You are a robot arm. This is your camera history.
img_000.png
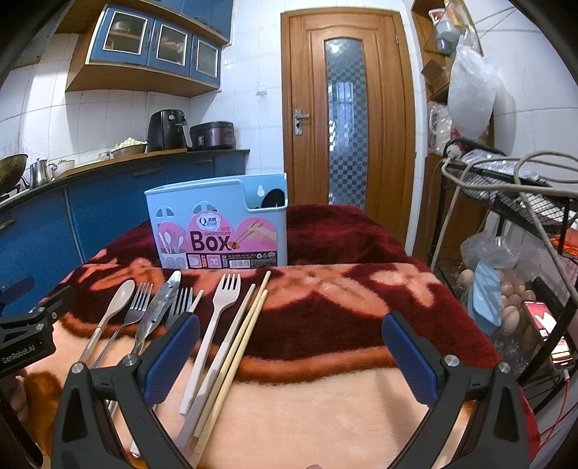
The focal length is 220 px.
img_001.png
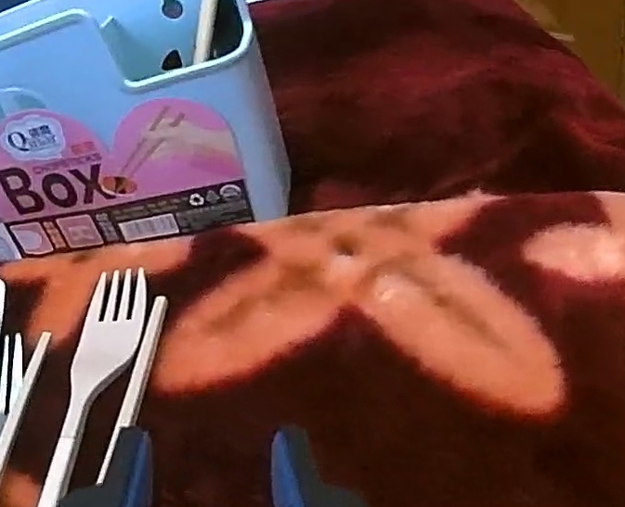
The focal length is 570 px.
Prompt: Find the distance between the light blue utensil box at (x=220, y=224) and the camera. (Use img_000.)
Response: 25.3 cm

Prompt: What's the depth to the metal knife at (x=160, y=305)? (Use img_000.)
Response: 19.4 cm

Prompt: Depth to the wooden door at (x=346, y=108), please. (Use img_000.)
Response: 117.1 cm

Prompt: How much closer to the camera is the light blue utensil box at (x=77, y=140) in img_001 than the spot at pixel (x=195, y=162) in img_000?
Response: 77.7 cm

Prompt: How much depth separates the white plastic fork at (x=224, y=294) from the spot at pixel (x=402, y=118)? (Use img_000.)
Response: 86.1 cm

